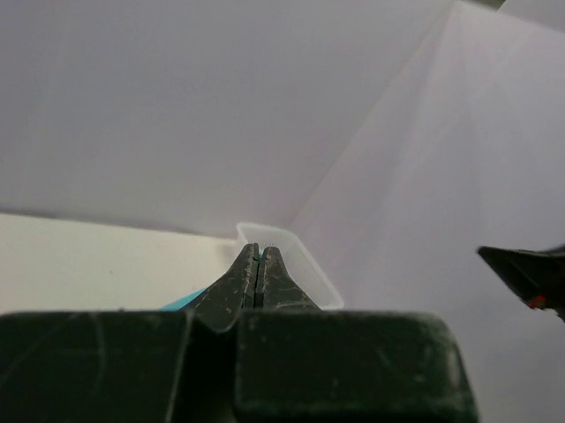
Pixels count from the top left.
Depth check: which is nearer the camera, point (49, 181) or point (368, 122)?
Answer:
Point (49, 181), by the look of it.
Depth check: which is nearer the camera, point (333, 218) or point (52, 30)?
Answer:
Point (52, 30), by the look of it.
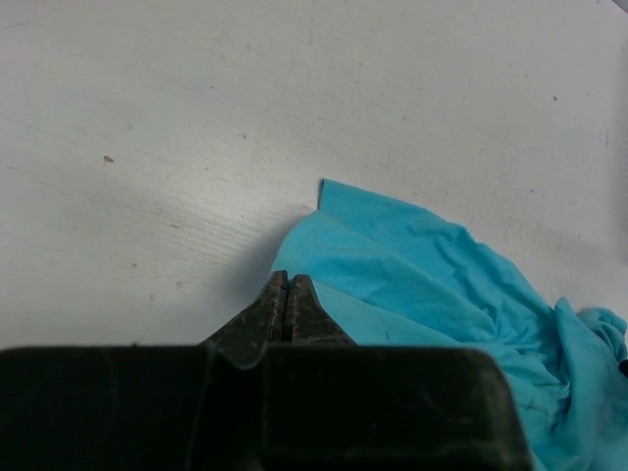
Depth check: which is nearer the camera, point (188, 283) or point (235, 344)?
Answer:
Point (235, 344), by the look of it.
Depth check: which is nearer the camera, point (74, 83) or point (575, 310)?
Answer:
Point (74, 83), by the look of it.
